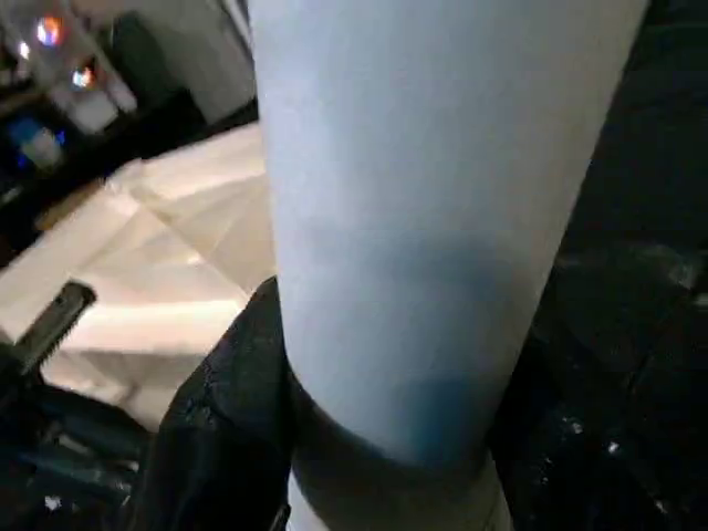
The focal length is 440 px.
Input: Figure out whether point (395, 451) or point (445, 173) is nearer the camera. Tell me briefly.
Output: Going with point (445, 173).
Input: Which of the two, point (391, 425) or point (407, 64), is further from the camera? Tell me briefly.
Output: Point (391, 425) is the more distant one.
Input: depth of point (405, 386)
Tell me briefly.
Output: Estimated at 6 cm.
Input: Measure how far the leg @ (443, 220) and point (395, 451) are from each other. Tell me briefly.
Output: I'd say 4 cm.
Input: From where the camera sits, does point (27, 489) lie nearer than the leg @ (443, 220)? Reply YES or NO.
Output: NO
